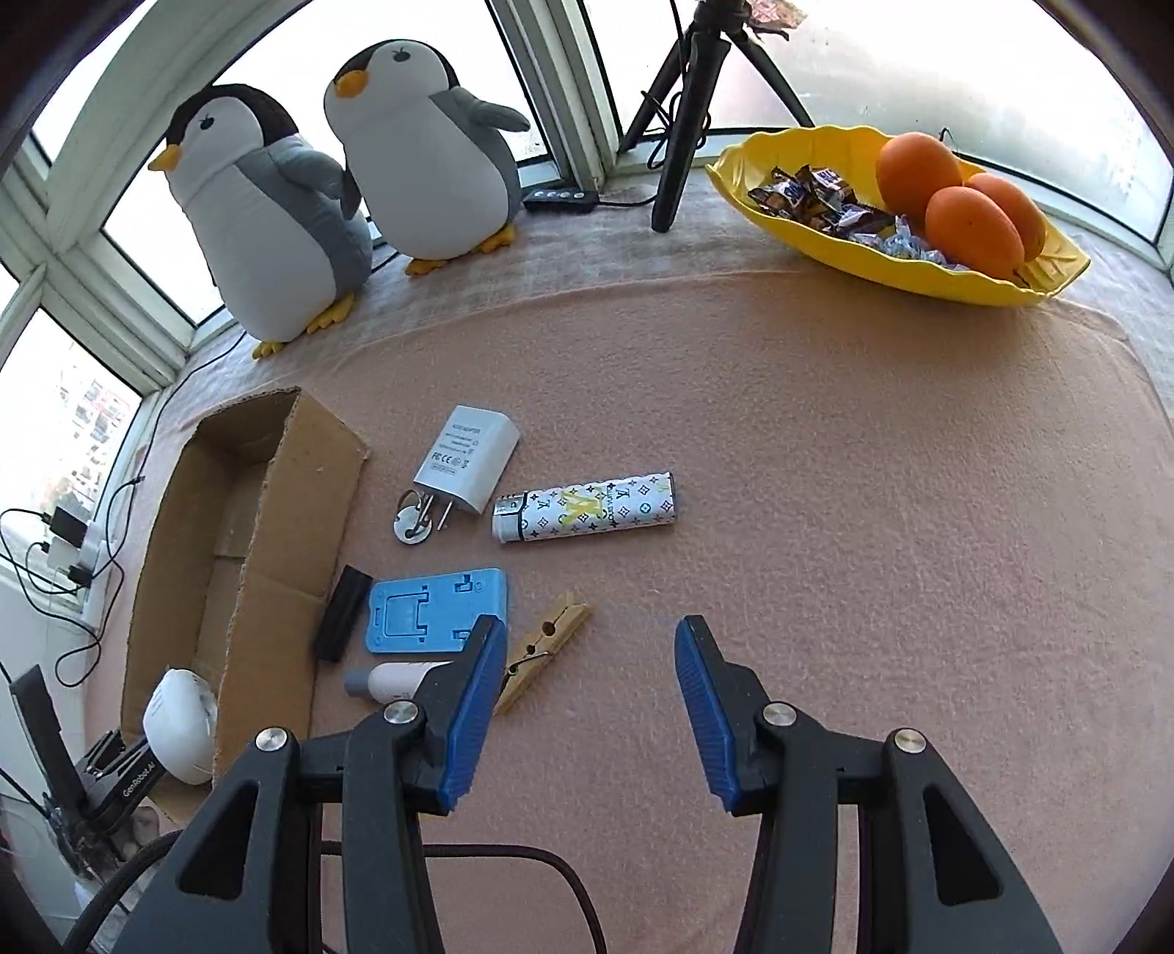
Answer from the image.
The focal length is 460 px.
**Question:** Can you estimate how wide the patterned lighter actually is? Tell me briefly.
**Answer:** Somewhere near 0.9 inches.

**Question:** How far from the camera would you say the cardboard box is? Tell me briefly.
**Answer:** 10.3 inches from the camera.

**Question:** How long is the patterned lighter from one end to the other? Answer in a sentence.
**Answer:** It's about 3.2 inches long.

